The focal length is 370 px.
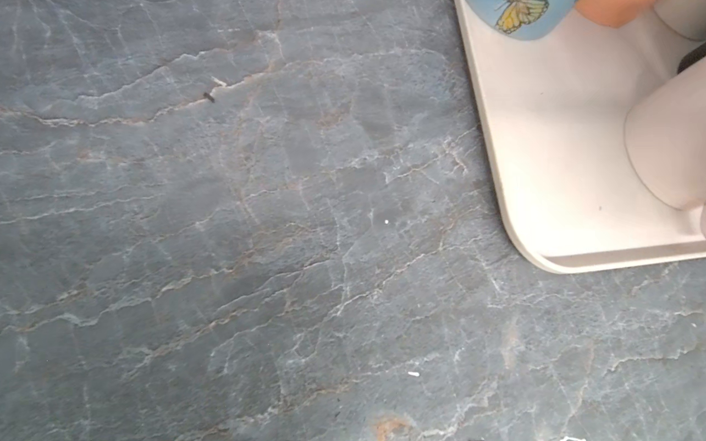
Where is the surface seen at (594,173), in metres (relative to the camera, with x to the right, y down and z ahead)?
(0.155, -0.028, 0.226)

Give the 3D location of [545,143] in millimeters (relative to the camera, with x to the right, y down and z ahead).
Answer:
(122, -45, 226)

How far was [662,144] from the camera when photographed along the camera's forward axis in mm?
217

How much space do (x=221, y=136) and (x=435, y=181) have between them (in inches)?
4.43

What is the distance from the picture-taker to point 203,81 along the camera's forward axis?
19.8 centimetres

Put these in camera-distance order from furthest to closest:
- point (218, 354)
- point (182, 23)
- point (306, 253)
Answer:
point (182, 23)
point (306, 253)
point (218, 354)

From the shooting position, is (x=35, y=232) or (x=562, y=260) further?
(x=562, y=260)

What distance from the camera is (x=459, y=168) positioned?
0.692 feet

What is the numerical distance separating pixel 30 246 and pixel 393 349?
157 mm

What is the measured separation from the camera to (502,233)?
203 mm

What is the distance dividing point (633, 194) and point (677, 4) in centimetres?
16.5

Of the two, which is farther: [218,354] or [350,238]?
[350,238]

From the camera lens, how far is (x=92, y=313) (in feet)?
0.513

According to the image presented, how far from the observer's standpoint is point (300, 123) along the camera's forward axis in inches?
7.91

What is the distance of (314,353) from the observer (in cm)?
16.6

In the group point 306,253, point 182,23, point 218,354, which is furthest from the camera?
point 182,23

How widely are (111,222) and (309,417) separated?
115 mm

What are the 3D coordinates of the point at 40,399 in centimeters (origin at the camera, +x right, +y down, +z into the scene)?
(-11.5, 6.3, 14.4)

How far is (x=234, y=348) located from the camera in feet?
0.527

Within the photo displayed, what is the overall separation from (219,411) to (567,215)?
0.208 metres

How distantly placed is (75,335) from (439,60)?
0.226 metres

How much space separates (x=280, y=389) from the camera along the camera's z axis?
6.24 inches

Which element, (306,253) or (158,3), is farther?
(158,3)
